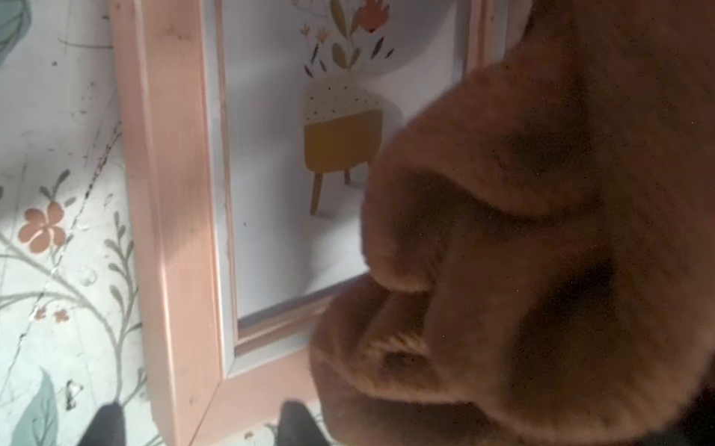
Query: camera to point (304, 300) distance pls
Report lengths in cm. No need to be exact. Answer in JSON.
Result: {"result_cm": 17}
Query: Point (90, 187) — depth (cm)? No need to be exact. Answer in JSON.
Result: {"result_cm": 12}
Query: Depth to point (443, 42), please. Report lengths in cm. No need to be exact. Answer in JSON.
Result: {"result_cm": 17}
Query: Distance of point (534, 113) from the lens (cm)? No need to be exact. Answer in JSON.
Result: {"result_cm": 8}
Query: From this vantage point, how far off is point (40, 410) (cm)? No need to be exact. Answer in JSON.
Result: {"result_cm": 13}
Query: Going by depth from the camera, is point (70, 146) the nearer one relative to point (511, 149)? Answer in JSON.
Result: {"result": false}
